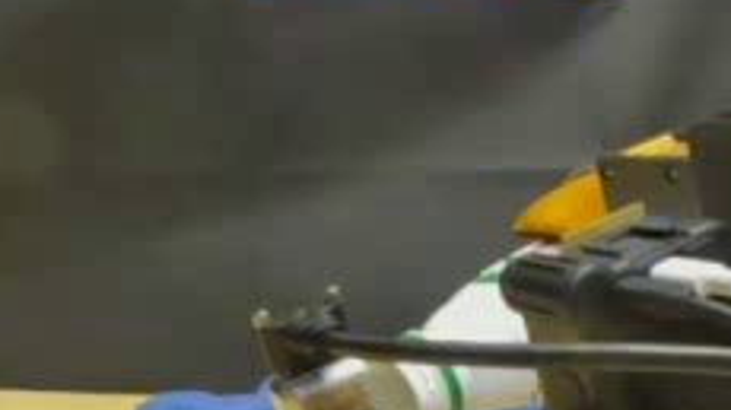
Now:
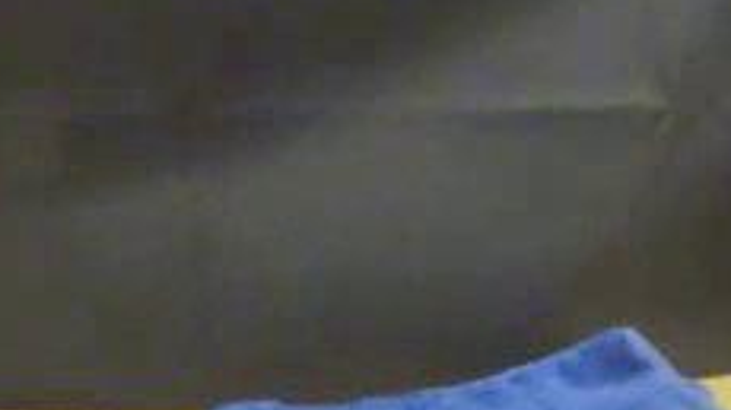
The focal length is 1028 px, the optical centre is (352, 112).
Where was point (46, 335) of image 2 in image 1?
[138, 332]
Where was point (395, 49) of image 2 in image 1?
[401, 123]
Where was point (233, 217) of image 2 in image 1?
[281, 245]
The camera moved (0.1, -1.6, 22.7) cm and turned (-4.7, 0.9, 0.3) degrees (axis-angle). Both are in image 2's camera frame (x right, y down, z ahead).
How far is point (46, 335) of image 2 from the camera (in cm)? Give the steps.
In image 1: (138, 332)
Lens distortion: too large to triangulate
Depth ≈ 59.7 cm
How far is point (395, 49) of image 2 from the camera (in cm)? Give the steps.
In image 1: (401, 123)
Lens distortion: too large to triangulate
Depth ≈ 62.8 cm
